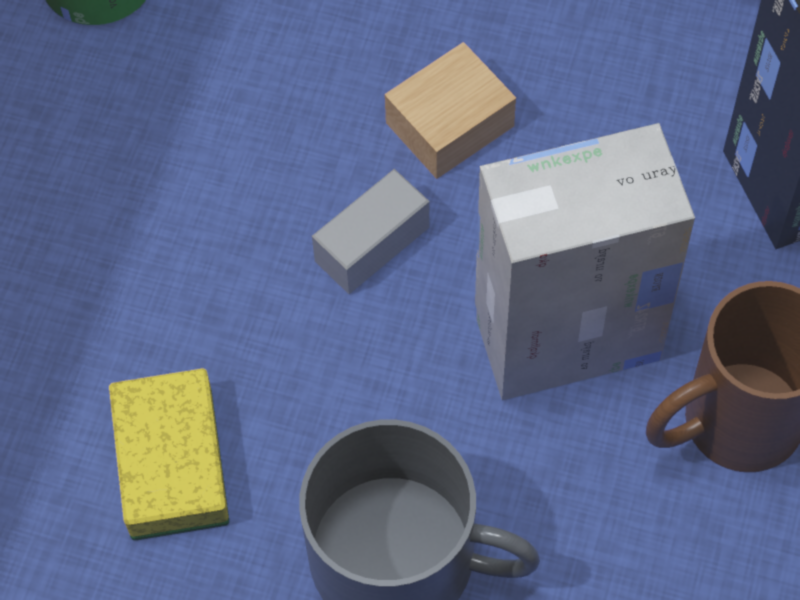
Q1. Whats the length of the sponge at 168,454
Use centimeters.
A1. 8.9 centimetres

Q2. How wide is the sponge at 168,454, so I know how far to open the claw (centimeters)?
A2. 5.7 centimetres

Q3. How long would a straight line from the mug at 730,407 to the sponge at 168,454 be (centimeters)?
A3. 30.9 centimetres

